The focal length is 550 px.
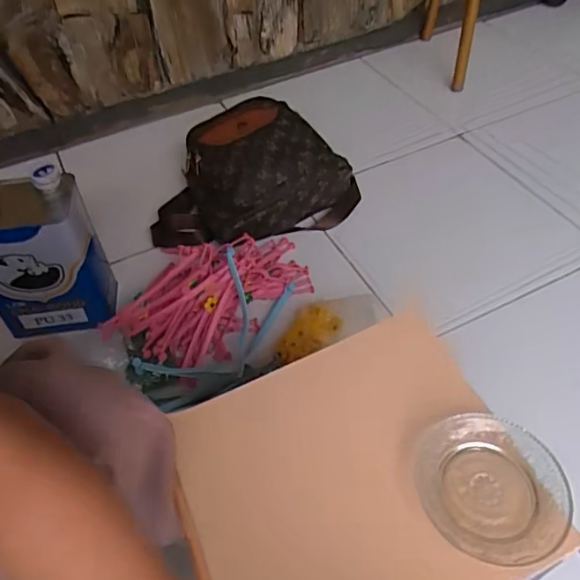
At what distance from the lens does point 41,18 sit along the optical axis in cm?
95.8

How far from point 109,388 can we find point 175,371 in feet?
1.421

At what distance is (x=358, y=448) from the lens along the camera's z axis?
504 millimetres

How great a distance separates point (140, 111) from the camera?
1151 millimetres

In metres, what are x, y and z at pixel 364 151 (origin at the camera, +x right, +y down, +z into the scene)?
(0.148, -0.277, 1.079)

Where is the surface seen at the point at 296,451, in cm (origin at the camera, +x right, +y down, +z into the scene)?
(0.5, 14.5, 50.8)

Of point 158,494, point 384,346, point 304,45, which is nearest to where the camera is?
point 158,494

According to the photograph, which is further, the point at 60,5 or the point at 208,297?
the point at 60,5

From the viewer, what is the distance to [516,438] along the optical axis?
47.8 centimetres

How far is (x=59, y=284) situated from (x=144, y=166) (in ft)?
1.594

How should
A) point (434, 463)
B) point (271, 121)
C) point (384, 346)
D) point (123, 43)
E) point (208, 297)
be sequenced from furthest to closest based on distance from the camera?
1. point (123, 43)
2. point (271, 121)
3. point (208, 297)
4. point (384, 346)
5. point (434, 463)

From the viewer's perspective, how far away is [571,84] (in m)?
1.184

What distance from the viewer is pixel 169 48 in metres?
1.110

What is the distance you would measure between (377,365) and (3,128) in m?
0.937

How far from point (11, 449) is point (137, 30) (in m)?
1.005

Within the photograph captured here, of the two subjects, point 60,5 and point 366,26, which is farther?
point 366,26

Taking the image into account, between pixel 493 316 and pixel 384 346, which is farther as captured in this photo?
pixel 493 316

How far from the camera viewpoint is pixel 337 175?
906mm

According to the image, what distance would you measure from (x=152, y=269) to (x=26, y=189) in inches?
10.24

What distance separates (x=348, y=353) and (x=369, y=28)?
40.09 inches

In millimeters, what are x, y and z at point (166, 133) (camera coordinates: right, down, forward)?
(-271, -342, 1163)

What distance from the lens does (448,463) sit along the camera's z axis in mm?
476

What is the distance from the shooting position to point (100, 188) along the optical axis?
1.138 m
